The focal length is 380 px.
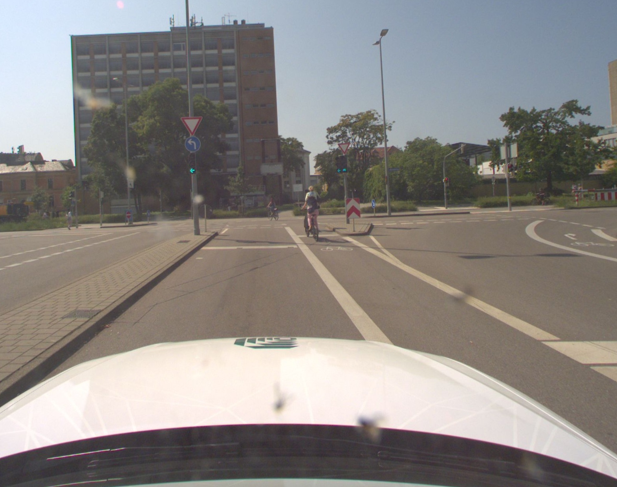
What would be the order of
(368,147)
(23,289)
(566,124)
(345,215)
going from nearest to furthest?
(23,289), (345,215), (566,124), (368,147)

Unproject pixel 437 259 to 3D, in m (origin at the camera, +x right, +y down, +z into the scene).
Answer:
(2.87, 0.31, 9.27)

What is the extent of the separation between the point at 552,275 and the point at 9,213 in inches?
2255

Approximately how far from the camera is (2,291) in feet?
20.7

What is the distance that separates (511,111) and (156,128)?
45.0 m

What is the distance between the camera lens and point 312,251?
10550mm

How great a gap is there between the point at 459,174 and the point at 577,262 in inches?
1636

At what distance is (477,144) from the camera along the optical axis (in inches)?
2947

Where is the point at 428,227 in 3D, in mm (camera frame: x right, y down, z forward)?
(4858, -730, 16626)

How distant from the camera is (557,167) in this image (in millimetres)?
45892

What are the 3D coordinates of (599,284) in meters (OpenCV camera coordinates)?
(4.60, 0.58, 6.91)

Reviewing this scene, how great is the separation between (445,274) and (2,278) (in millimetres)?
9128

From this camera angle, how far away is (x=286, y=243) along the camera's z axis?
40.3ft

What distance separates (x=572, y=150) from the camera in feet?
148

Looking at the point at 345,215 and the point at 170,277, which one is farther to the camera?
the point at 345,215

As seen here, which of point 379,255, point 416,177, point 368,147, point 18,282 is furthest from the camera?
point 368,147

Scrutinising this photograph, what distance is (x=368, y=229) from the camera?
15584 millimetres

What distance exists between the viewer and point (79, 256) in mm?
10259

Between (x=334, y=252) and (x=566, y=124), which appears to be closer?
(x=334, y=252)

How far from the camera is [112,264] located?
28.6 ft

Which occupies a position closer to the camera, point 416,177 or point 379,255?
point 379,255

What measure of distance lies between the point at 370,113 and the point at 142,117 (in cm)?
4008

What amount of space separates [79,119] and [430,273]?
85146 millimetres
